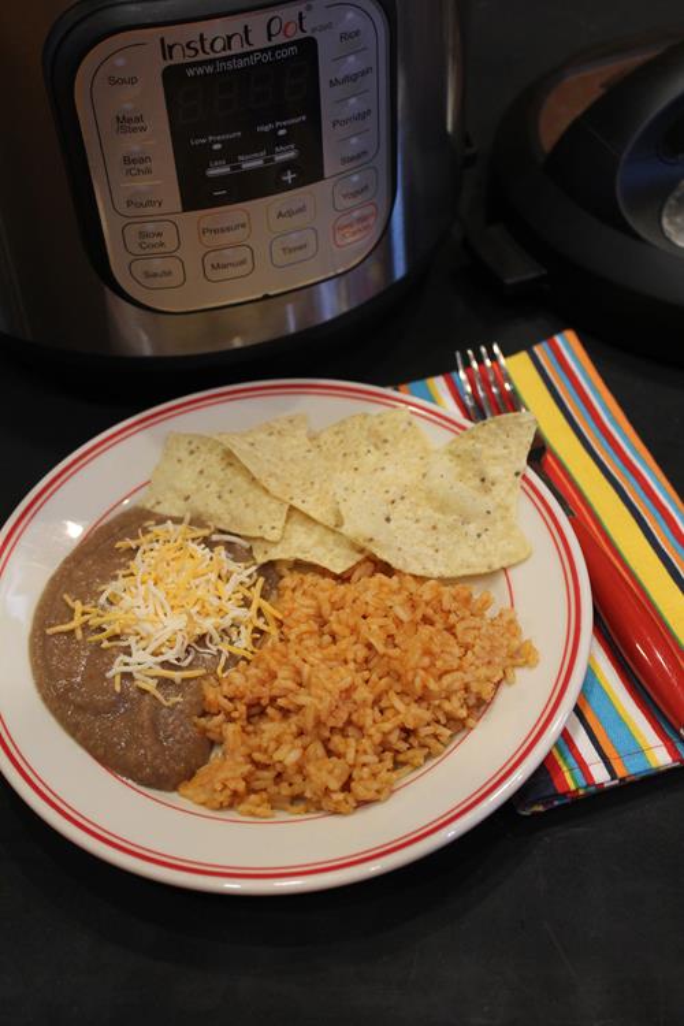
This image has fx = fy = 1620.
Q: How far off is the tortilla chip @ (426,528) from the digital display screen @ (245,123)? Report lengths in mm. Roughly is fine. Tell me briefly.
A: The distance is about 207 millimetres.
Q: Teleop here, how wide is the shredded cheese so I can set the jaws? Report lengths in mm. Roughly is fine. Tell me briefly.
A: Close to 72 millimetres.
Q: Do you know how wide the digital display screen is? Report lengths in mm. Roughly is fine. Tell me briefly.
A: It measures about 76 millimetres.
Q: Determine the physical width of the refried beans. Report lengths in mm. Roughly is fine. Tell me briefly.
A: Close to 111 millimetres.
